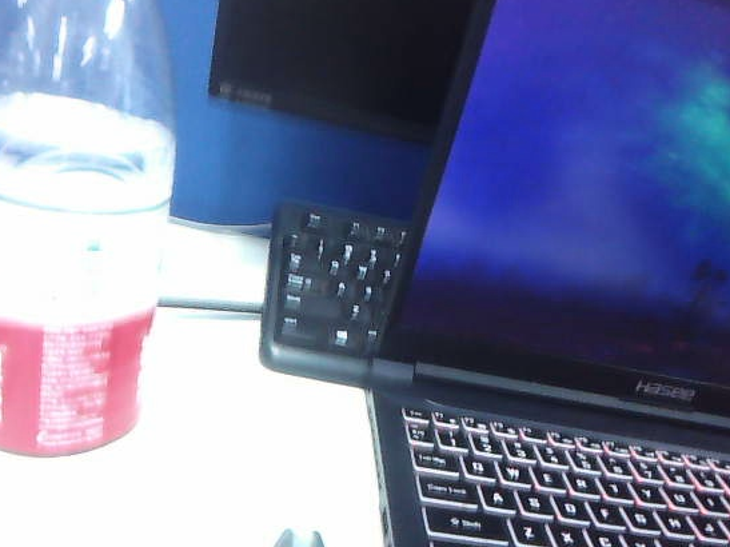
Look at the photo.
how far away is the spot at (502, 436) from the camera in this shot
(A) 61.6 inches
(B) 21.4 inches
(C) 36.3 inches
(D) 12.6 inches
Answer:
(D)
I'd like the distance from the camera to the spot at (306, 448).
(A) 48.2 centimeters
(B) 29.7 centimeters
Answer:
(B)
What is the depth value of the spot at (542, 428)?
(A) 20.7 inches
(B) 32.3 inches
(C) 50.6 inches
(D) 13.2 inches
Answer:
(D)
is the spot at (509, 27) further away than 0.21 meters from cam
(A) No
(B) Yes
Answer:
(B)
